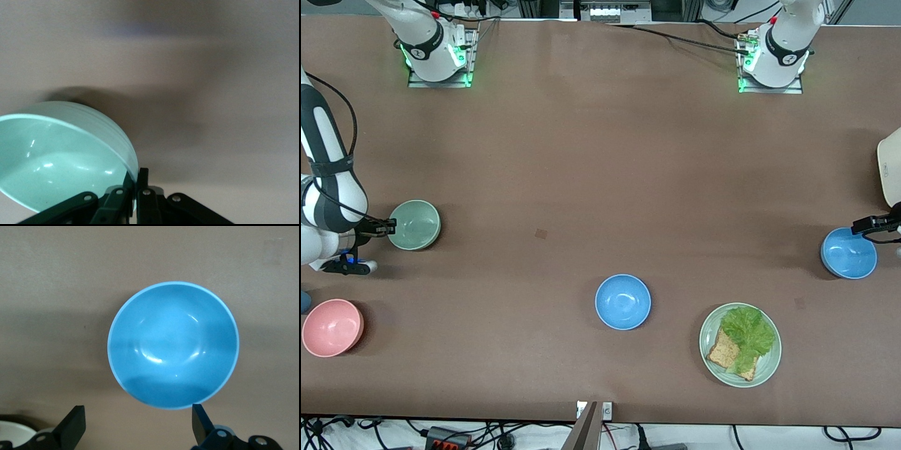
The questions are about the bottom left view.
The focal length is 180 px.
**Question:** Please check if the blue bowl at x=174, y=345's width goes beyond 7 centimetres. Write 1 for yes and 0 for no.
**Answer:** 1

**Question:** Estimate depth: the blue bowl at x=174, y=345.
**Answer:** 23.5 centimetres.

